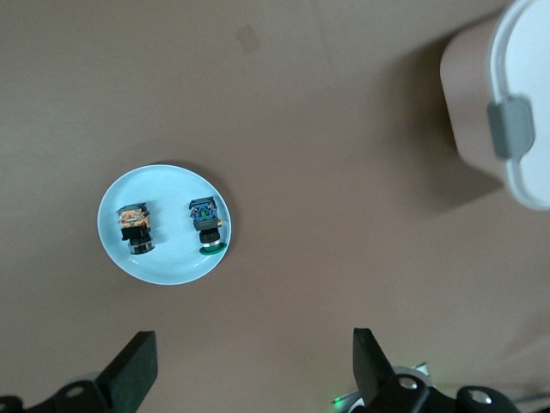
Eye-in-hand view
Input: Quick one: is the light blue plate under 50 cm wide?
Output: Yes.
